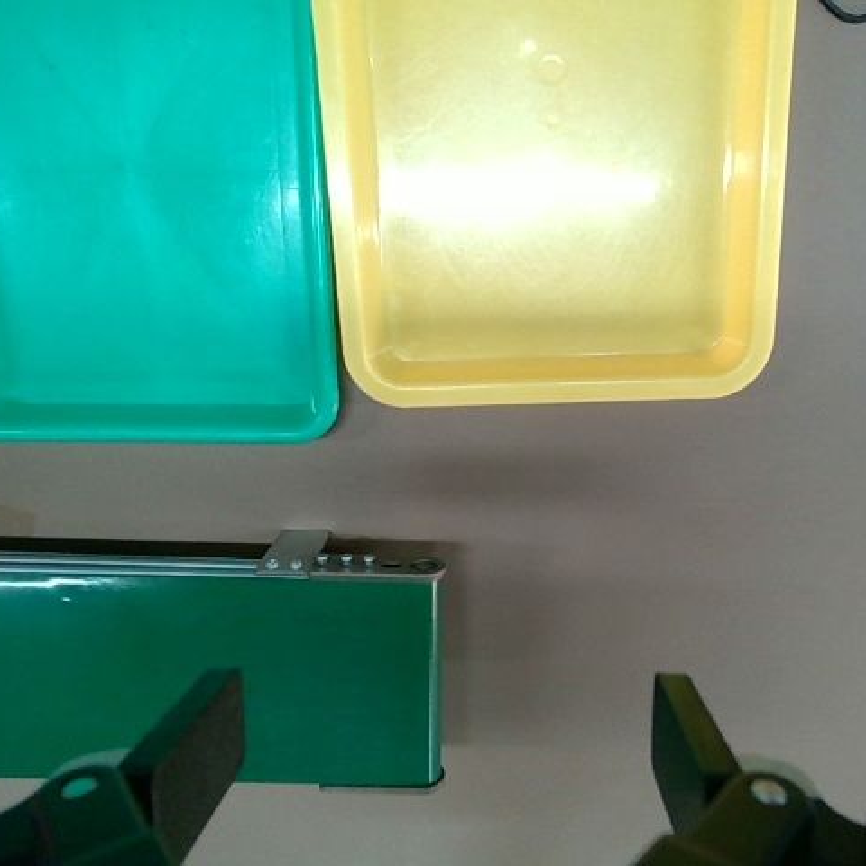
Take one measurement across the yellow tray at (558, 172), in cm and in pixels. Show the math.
True size ~ 26.4 cm
Edges: (332, 202), (782, 202)
Size in the image = 782 - 332 = 450 px
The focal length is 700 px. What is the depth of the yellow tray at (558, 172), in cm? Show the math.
Depth = focal length * true size / size in the image = 700 * 26.4 / 450 = 41.1 cm
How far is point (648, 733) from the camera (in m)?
0.530
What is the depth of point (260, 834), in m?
0.553
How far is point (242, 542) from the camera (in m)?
0.490
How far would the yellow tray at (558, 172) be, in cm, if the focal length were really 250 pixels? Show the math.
Depth = focal length * true size / size in the image = 250 * 26.4 / 450 = 14.7 cm
